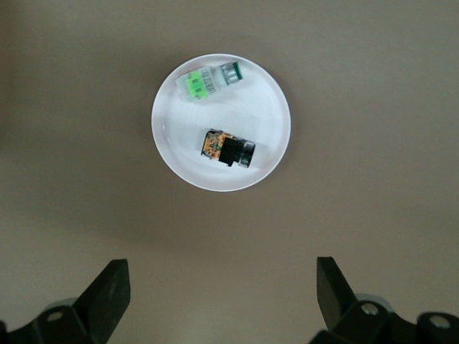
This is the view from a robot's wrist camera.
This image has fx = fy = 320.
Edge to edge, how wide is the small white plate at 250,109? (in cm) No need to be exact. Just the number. 18
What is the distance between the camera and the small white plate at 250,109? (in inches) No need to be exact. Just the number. 17
